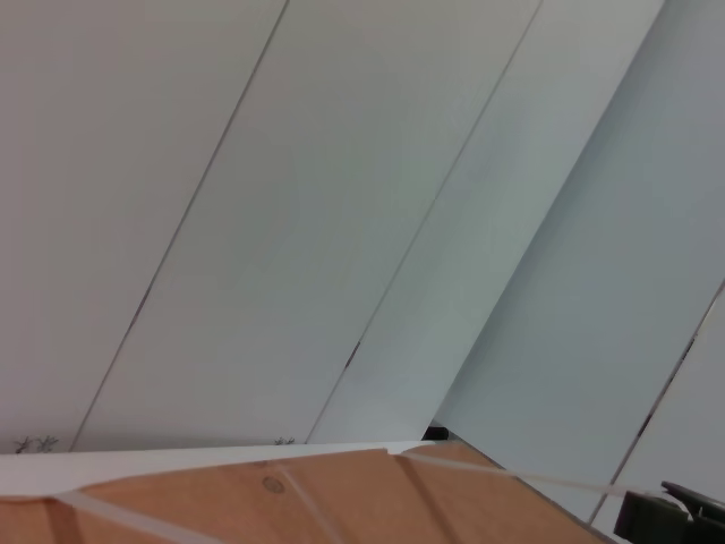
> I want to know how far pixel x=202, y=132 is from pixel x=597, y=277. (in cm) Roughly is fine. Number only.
80
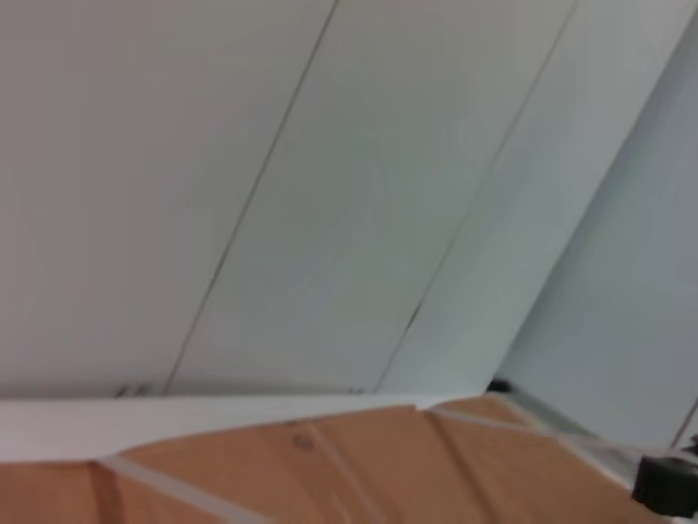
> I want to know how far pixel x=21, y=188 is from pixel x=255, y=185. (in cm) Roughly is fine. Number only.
19
